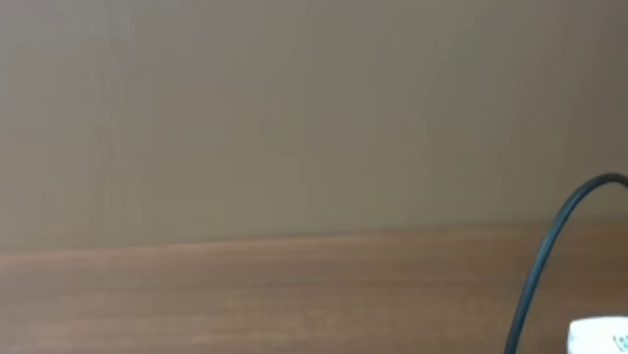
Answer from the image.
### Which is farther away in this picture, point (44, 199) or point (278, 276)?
Point (44, 199) is deeper.

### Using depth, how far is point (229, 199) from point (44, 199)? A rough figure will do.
Close to 176 mm.

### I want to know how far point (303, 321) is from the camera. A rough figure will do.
It's 480 mm away.

